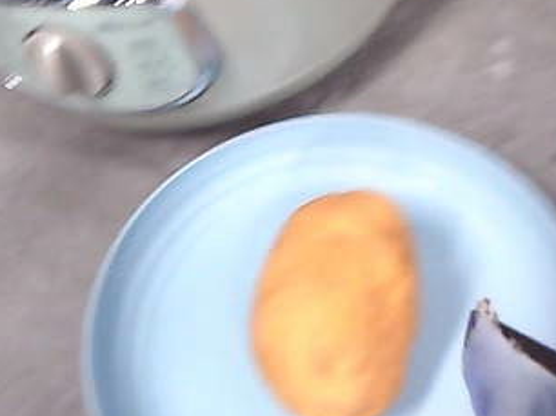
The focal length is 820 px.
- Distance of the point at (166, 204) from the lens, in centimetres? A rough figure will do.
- Around 38 centimetres.
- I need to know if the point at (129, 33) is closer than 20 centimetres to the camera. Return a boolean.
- False
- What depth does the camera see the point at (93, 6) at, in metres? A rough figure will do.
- Around 0.33 metres.
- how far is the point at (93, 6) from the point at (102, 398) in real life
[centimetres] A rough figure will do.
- Around 16 centimetres.
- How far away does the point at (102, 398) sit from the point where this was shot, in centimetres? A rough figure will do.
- Around 34 centimetres.
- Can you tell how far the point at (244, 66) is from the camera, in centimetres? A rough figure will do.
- Around 37 centimetres.
